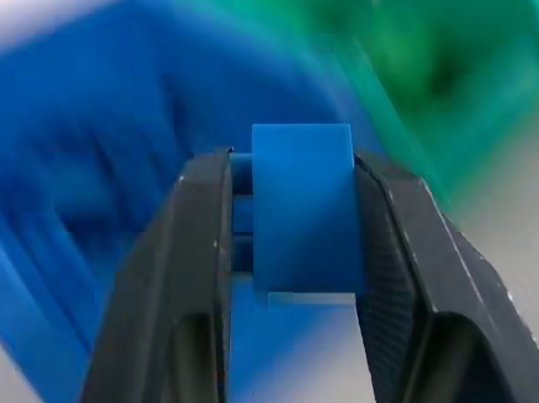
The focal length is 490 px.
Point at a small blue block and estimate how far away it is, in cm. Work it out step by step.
Location: (307, 241)
Opposite edges: (306, 125), (308, 291)
Apparent span = √((308 − 306)² + (291 − 125)²) = 166 px
Real span ≈ 2.9 cm
Depth = focal length × real span ÷ apparent span = 490 × 2.9 ÷ 166 = 8.6 cm
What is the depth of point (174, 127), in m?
0.240
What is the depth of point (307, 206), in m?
0.083
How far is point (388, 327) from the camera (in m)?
0.066
